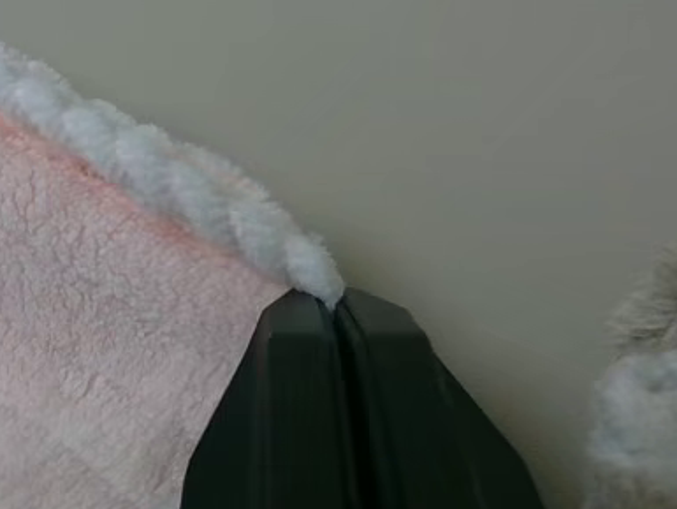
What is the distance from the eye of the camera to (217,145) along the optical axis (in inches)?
4.56

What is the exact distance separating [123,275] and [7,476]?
3.3cm

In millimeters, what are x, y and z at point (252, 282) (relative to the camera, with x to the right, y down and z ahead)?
(-12, 4, 96)

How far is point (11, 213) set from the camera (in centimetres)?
10.6

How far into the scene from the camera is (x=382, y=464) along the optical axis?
0.065 m

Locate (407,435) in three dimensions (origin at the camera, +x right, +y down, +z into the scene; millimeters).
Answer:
(6, 17, 67)

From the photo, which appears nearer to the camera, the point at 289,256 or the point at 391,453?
the point at 391,453

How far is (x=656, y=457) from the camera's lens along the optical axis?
0.240 ft

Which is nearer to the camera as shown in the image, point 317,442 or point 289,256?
point 317,442

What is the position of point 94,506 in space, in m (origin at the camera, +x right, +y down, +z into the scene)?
(-0.033, 0.034, 0.092)

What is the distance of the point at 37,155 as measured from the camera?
10.8 centimetres

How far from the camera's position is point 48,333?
4.03 inches

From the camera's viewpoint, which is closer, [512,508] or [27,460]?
[512,508]

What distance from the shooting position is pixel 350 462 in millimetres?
67

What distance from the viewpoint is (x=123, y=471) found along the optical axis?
93 millimetres

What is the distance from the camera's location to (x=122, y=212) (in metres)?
0.106

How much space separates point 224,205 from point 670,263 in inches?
2.24

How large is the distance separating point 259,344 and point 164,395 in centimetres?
2.7

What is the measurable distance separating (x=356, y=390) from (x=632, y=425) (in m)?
0.028

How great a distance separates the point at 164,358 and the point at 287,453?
0.041 meters

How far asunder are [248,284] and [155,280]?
0.016 m
